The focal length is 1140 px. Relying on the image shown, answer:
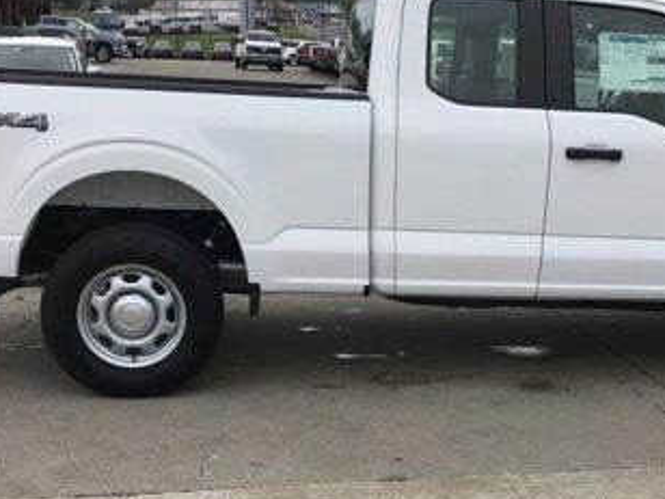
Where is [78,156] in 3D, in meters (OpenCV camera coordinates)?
(-1.18, -0.43, 5.44)

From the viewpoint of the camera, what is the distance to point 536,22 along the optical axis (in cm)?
567

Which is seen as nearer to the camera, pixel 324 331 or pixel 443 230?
pixel 443 230

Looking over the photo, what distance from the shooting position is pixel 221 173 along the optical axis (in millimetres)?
5467

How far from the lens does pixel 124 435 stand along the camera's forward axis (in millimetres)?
5207

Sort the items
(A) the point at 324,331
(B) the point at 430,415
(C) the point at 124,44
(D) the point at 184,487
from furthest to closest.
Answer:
(C) the point at 124,44
(A) the point at 324,331
(B) the point at 430,415
(D) the point at 184,487

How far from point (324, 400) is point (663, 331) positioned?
2675mm

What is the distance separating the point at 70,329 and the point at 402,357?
195cm

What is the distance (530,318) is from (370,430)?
8.29 feet

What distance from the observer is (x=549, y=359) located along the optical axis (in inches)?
257

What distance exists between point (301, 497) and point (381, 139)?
1.86m

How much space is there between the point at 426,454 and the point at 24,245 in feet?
7.17

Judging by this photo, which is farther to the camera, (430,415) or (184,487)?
(430,415)

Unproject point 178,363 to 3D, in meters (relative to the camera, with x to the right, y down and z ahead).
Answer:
(-0.76, 0.56, 5.63)

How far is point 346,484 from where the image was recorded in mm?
4619

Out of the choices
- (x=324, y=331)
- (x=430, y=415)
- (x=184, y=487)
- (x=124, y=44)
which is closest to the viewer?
(x=184, y=487)

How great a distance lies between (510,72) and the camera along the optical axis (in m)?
5.64

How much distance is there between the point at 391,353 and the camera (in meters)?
6.64

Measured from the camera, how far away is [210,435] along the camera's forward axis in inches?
205

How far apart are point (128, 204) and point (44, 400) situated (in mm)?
1061

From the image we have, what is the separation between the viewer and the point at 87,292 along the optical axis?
5.56 m

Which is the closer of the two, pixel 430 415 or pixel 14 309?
pixel 430 415

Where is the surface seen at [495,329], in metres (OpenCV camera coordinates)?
(1.04, 0.51, 7.23)
